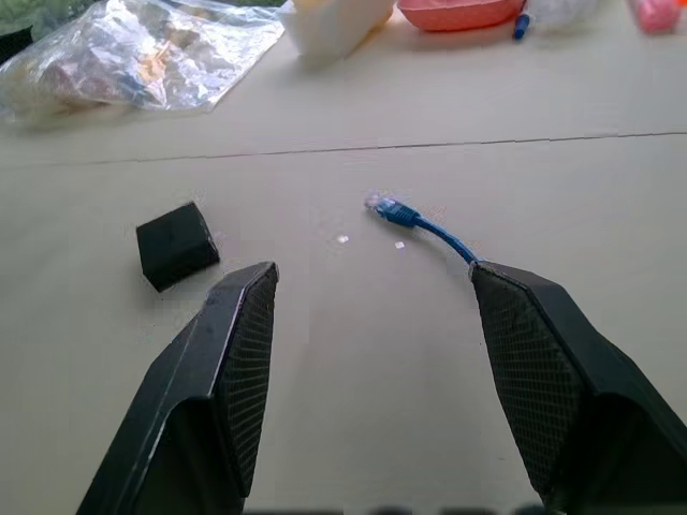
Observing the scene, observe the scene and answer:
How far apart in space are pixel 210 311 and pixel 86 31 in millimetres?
540

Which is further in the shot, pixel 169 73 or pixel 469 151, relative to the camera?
pixel 169 73

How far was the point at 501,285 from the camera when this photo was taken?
0.09 meters

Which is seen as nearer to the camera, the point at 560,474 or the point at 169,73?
the point at 560,474

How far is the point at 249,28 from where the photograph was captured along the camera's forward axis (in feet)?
1.66

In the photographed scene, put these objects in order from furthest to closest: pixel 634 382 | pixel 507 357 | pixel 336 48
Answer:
1. pixel 336 48
2. pixel 507 357
3. pixel 634 382

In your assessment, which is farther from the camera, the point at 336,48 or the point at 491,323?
the point at 336,48

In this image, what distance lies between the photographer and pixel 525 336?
74mm

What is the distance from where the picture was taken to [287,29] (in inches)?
16.89

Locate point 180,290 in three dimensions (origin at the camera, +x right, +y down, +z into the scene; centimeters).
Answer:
(-8.7, 1.8, 23.5)

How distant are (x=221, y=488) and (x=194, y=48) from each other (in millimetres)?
521

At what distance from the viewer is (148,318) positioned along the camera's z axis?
0.23 m

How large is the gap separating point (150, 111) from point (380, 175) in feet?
0.99

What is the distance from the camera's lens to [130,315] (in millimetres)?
231

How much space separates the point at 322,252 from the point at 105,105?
39.8 cm

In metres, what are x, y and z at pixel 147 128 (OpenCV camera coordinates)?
(-0.190, -0.129, 0.420)

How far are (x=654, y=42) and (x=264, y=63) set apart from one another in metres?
0.36

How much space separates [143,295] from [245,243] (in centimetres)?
6.5

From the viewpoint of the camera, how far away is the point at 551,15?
1.210ft

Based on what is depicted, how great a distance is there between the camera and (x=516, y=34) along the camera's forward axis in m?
0.37

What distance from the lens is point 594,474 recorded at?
0.06 meters

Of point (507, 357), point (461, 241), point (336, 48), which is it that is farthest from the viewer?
point (336, 48)

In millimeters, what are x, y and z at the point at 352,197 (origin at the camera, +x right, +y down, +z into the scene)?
(9, -36, 257)
